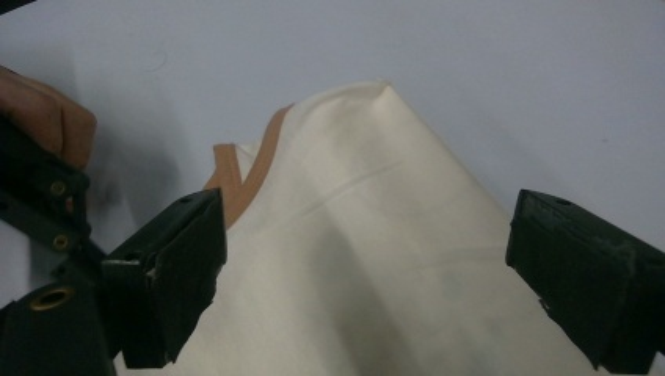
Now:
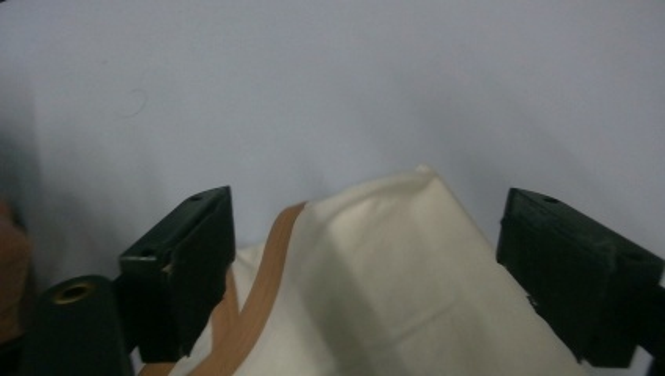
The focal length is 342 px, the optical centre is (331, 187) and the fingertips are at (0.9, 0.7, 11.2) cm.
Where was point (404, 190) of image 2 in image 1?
[364, 94]
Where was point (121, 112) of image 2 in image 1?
[146, 68]
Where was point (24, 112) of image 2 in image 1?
[66, 72]
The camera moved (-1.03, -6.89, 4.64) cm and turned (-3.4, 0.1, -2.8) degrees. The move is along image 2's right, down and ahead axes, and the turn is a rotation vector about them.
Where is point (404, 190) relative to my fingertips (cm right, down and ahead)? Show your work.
Same point in image 1: (364, 94)
Lens distortion: small
Corrected for the turn = (364, 94) rotated by (3.4, -0.1, 2.8) degrees = (369, 74)
Disparity in y = 74 − 190 = -116 px
Pixels from centre = 74 − 187 = -113 px
Depth = (focal length × move down − pixels from centre × move ahead) / disparity = (342 × (-6.89) − (-113) × 4.64) / (-116) = (-2356.38 − (-524.32)) / (-116) = -1832.06 / (-116) = 15.8 cm
Right of the camera = (x − centre x) × depth / focal length = (404 − 331) × 15.8 / 342 = 3.4 cm
Down from the camera = (y − centre y) × depth / focal length = (190 − 187) × 15.8 / 342 = 0.1 cm
From the fingertips = (right, down, depth) − fingertips = (3.4, 0.1, 15.8) − (0.9, 0.7, 11.2) = (2.5, -0.6, 4.6) cm
Between the fingers? no
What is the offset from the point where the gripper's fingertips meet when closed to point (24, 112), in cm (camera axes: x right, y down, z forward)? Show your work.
Same point in image 1: (66, 72)
Lens distortion: small
Corrected for the turn = (66, 72) rotated by (3.4, -0.1, 2.8) degrees = (65, 35)
Disparity in y = 35 − 112 = -77 px
Pixels from centre = 35 − 187 = -152 px
Depth = (focal length × move down − pixels from centre × move ahead) / disparity = (342 × (-6.89) − (-152) × 4.64) / (-77) = (-2356.38 − (-705.28)) / (-77) = -1651.1 / (-77) = 21.4 cm
Right of the camera ≈ -19.4 cm
Down from the camera ≈ -4.8 cm
From the fingertips = (right, down, depth) − fingertips = (-19.4, -4.8, 21.4) − (0.9, 0.7, 11.2) = (-20.3, -5.5, 10.2) cm
Between the fingers? no
